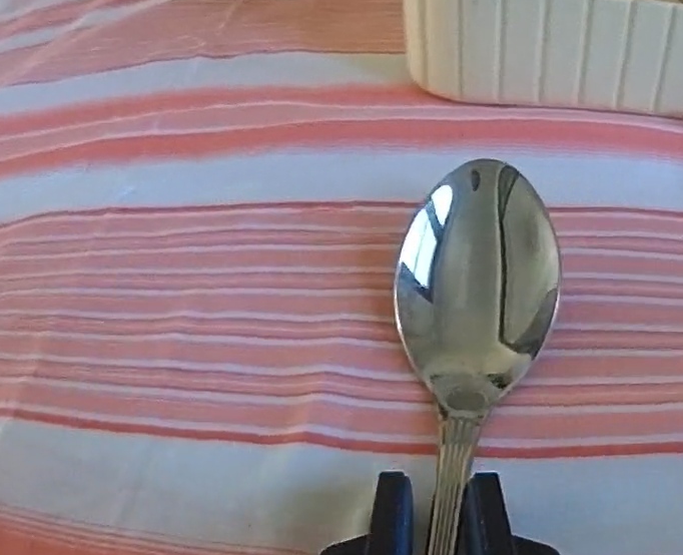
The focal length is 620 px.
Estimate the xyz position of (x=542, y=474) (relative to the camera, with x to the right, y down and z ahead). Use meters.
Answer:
(0.041, 0.041, 0.119)

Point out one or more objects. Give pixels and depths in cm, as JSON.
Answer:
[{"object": "striped tablecloth", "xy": [87, 298], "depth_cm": 17.7}, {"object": "polished steel spoon", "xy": [475, 278], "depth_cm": 14.6}]

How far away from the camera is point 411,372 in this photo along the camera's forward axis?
5.62 inches

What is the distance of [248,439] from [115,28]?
293 millimetres

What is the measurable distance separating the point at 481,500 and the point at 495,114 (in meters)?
0.15

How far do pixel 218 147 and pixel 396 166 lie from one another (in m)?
0.07

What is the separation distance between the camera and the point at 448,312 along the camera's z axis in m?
0.14

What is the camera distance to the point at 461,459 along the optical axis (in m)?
0.12

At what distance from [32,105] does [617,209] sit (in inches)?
10.64

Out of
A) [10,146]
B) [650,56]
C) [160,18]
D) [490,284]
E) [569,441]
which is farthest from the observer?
[160,18]

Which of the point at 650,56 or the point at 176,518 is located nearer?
the point at 176,518

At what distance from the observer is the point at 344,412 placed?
0.14m

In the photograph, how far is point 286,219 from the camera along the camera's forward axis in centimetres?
18.6

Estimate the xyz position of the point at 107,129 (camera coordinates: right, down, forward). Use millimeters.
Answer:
(-99, -63, 244)

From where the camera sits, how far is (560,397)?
13.2 centimetres

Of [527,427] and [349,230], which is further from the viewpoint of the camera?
[349,230]

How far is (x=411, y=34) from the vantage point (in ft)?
0.72

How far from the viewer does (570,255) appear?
0.16m
